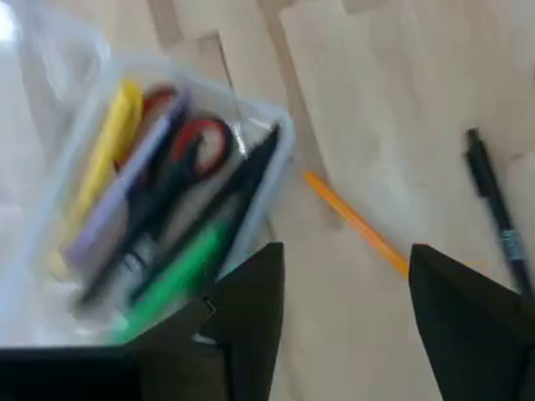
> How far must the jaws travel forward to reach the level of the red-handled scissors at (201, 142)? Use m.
0.168 m.
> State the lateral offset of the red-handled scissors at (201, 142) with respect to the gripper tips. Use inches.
Left 3.2 in.
